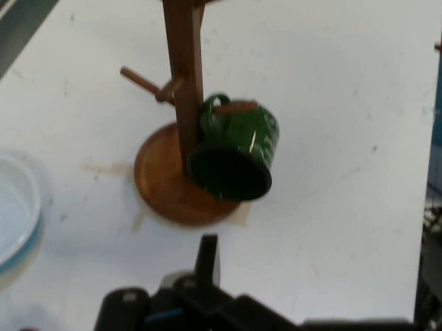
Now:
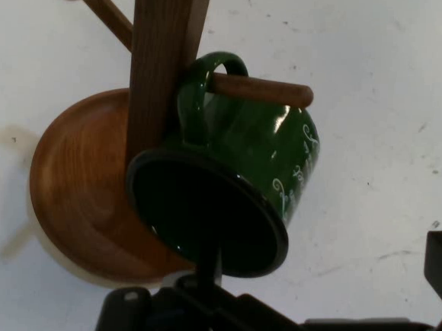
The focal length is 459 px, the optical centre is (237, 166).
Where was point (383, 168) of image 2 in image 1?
[336, 125]
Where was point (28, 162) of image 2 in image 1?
[130, 178]
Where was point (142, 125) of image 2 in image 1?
[187, 139]
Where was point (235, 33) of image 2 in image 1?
[223, 68]
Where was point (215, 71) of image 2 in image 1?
[214, 103]
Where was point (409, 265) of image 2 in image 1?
[362, 177]
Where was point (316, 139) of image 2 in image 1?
[275, 121]
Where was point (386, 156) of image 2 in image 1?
[336, 117]
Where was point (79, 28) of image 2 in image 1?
[131, 95]
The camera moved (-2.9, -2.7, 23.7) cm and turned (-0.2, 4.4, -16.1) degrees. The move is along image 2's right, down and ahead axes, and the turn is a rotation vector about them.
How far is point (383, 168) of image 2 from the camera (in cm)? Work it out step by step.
In image 1: (336, 125)
Lens distortion: small
Without the rotation = (336, 125) rotated by (0.2, -4.4, 16.1) degrees = (308, 148)
Shift in x = 308 − 383 = -75 px
Pixels from centre = 308 − 237 = 71 px
Depth = (focal length × move right − pixels from centre × move ahead) ÷ shift = (459 × (-2.9) − 71 × 23.7) ÷ (-75) = (-1331.1 − 1682.7) ÷ (-75) = -3013.8 ÷ (-75) = 40.2 cm
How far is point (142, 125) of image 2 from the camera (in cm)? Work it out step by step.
In image 1: (187, 139)
Lens distortion: small
Without the rotation = (187, 139) rotated by (0.2, -4.4, 16.1) degrees = (161, 119)
Shift in x = 161 − 142 = 19 px
Pixels from centre = 161 − 237 = -76 px
Depth = (focal length × move right − pixels from centre × move ahead) ÷ shift = (459 × (-2.9) − (-76) × 23.7) ÷ 19 = (-1331.1 − (-1801.2)) ÷ 19 = 470.1 ÷ 19 = 24.7 cm
